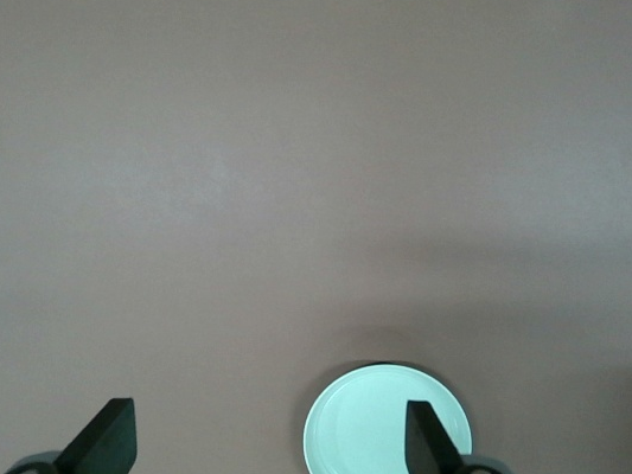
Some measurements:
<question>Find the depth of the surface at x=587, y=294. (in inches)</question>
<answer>Roughly 21.1 in.</answer>
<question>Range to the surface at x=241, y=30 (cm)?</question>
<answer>Looks like 52.1 cm.</answer>
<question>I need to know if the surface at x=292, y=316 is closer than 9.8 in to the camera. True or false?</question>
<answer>false</answer>
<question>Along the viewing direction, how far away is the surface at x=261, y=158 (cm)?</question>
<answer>Around 52.7 cm.</answer>
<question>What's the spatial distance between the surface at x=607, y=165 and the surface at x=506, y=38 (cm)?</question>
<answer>Around 18.2 cm, point to point.</answer>
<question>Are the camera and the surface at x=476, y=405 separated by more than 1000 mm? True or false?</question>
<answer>false</answer>
